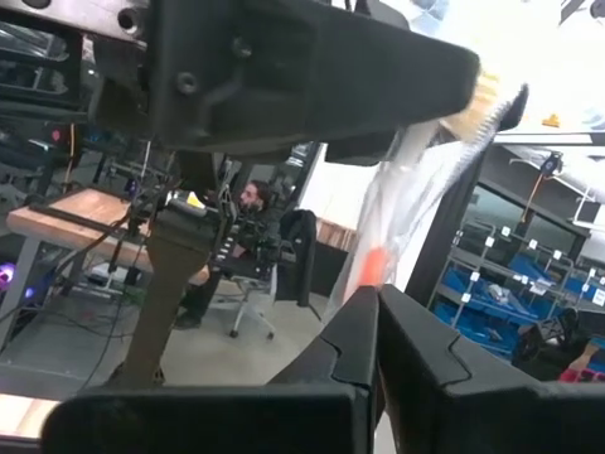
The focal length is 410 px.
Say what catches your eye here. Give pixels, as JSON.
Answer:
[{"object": "handle", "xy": [369, 264]}]

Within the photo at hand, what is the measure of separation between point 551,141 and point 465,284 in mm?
2487

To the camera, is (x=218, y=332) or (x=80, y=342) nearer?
(x=80, y=342)

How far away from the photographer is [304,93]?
10.0cm

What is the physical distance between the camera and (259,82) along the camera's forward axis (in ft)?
0.352

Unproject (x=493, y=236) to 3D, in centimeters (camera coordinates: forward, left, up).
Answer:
(516.9, -252.1, -12.5)

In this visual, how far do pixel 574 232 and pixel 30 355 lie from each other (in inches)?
239.63

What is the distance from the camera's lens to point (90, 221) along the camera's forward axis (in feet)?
6.228

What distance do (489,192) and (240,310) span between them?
375.2 cm

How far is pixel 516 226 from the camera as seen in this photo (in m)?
5.318

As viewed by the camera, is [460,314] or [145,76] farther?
[460,314]

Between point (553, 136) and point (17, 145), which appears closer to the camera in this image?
point (553, 136)

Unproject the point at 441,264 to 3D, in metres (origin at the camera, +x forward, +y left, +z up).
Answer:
(0.639, -0.225, -0.060)

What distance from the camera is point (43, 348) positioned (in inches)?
81.54

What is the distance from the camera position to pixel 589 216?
206.25 inches

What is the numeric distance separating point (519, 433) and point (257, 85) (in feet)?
0.315

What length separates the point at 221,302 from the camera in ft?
12.224

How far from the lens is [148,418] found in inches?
1.43
